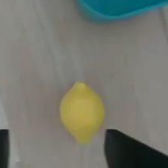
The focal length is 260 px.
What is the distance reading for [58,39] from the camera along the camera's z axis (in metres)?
0.27

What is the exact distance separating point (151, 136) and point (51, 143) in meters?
0.11

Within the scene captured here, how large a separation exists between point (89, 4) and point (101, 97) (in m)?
0.10

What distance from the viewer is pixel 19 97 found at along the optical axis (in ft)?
0.88

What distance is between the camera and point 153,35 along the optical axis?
290 mm

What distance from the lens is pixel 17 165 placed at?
267 mm

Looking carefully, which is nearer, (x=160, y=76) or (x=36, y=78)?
(x=36, y=78)

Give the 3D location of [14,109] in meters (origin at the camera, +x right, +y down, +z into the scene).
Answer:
(-0.074, 0.027, 0.266)

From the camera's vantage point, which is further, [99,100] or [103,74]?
[103,74]

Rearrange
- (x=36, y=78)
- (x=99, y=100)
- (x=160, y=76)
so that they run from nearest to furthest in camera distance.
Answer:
(x=99, y=100)
(x=36, y=78)
(x=160, y=76)

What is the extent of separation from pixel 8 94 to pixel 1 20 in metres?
0.08

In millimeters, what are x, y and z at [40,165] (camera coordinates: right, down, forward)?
(-48, 88, 271)

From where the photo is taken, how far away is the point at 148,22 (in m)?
0.29

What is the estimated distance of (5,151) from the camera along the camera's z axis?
0.09 metres

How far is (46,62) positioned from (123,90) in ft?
0.28

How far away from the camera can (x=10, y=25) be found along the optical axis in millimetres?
265

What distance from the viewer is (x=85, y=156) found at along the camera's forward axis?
0.916ft
